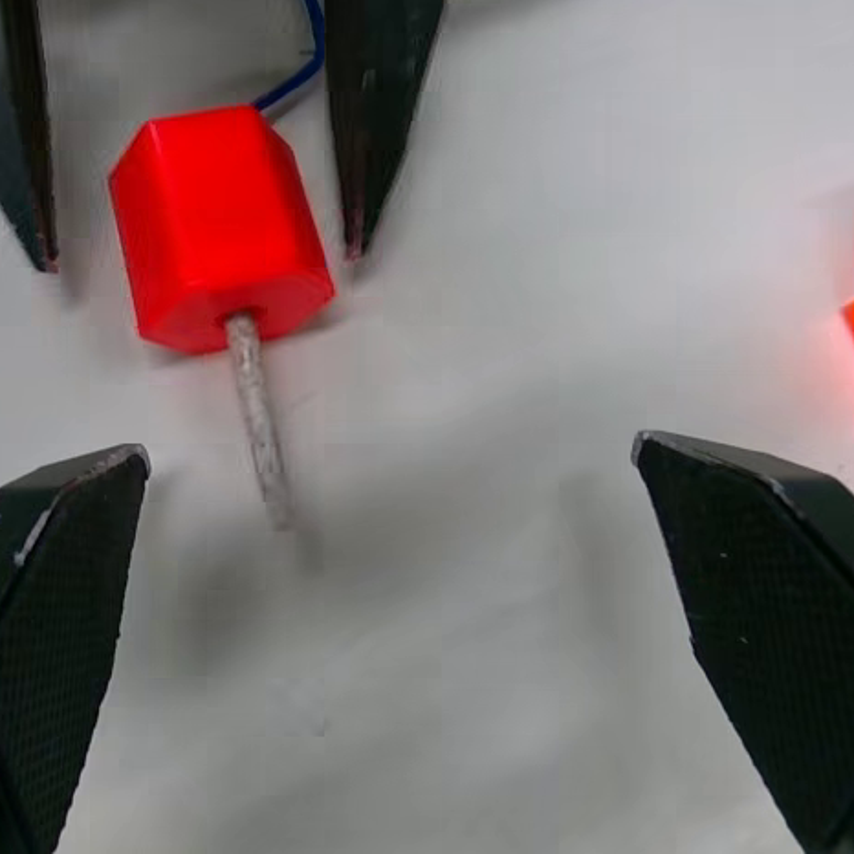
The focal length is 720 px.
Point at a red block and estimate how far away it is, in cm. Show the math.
Location: (217, 226)
Opposite edges: (196, 113), (236, 313)
Size in pixels = sqrt((236 - 196)**2 + (313 - 113)**2) = 204 px
Physical size ~ 3.1 cm
Distance = focal length * physical size / size in pixels = 720 * 3.1 / 204 = 10.9 cm
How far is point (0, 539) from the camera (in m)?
0.068
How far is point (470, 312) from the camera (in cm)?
13.5
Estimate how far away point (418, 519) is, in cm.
12.5
